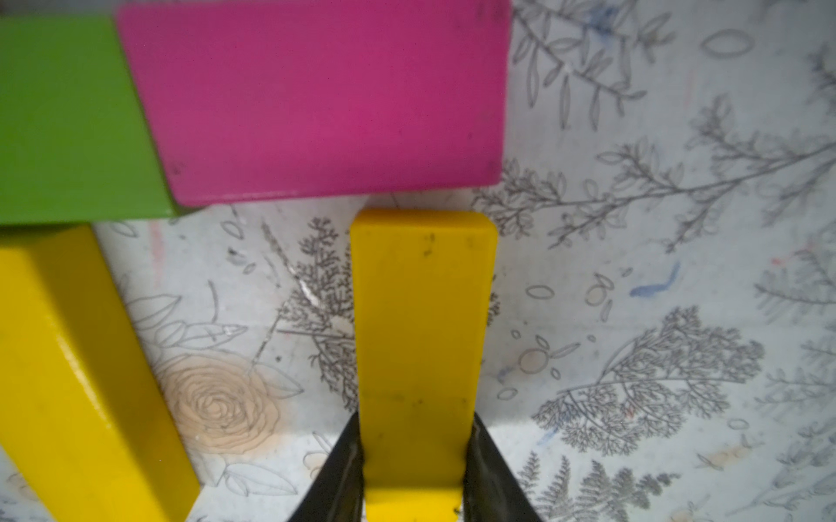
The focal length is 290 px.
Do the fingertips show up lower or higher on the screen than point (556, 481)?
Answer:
higher
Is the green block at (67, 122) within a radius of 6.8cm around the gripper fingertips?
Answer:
no
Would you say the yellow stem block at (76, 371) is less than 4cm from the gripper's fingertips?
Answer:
no
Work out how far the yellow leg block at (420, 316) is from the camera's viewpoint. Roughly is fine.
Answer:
about 6cm
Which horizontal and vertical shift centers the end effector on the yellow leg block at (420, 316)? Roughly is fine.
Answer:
0cm right, then 5cm up
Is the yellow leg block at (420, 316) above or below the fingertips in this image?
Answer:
above
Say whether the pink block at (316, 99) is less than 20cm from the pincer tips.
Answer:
yes
